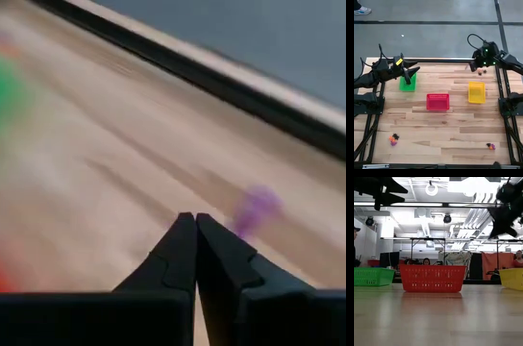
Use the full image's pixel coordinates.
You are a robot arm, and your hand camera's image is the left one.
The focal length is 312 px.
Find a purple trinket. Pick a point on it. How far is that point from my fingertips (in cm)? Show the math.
Where the fingertips would meet: pixel (198, 225), depth ≈ 10.9 cm
Purple trinket: pixel (256, 207), depth ≈ 28.4 cm
Forward = object depth - fingertip depth = 28.4 - 10.9 = 17.5 cm
Right of the fingertips ≈ 7.1 cm
Down from the fingertips ≈ 1.4 cm
Straight-line distance = sqrt(forward^2 + right^2 + down^2) = sqrt(17.5^2 + 7.1^2 + 1.4^2) = 18.9 cm
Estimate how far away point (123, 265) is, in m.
0.308
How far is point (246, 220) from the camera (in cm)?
28.4
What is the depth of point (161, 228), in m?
0.308
